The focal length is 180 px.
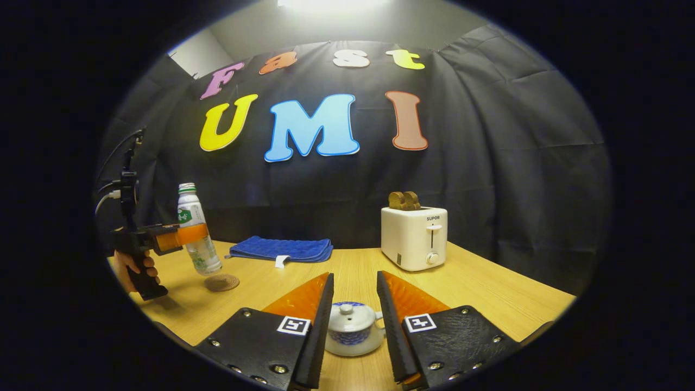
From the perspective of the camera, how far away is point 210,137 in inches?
21.25

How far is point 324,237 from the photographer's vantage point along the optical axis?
61.7cm

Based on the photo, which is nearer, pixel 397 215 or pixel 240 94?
pixel 397 215

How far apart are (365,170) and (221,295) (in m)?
0.591

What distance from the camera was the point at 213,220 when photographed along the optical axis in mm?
603

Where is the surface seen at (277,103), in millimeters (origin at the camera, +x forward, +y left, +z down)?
(589, 304, -467)

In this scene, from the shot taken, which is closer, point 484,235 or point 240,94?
point 484,235

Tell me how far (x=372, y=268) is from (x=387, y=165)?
1.312 feet

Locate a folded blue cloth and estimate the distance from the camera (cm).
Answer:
(279,248), 51.5 cm

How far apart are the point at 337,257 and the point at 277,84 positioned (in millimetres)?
882

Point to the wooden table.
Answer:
(488, 293)

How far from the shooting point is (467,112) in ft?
1.735

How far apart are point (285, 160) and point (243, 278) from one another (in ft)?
1.521

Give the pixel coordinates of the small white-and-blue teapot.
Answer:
(353, 328)

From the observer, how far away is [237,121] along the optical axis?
55.1 cm

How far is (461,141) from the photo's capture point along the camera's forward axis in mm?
564

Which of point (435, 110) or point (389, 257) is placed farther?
point (435, 110)

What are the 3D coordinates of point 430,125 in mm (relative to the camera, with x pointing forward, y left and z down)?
(601, -343, -354)

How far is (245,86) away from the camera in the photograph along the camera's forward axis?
1.916 feet

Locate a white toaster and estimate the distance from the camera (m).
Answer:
(414, 235), 0.358 m

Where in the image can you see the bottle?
[205, 255]

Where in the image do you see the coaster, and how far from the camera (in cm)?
(221, 282), 27.2 cm

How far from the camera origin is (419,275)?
34.4cm
